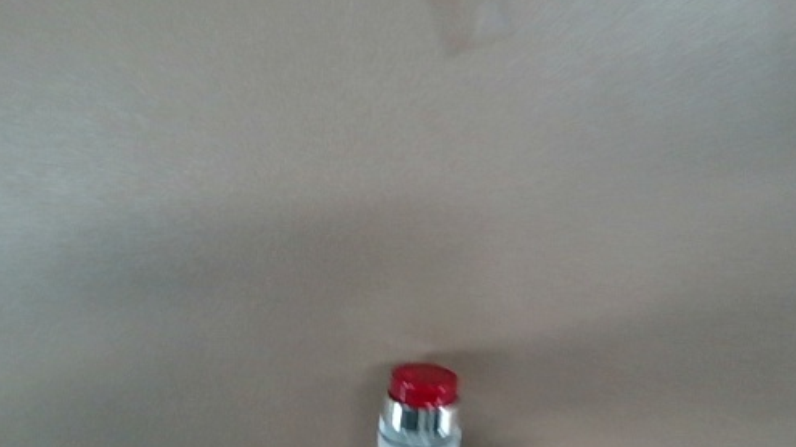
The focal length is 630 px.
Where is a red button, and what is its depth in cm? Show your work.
Position in the image: (422, 385)
Edge pixels: (389, 386), (457, 386)
Size in pixels = 457 - 389 = 68 px
True size ≈ 2.4 cm
Depth = focal length · true size / size in pixels = 630 · 2.4 / 68 = 22.2 cm
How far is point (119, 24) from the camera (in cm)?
20.1
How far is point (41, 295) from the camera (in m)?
0.229
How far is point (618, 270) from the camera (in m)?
0.220
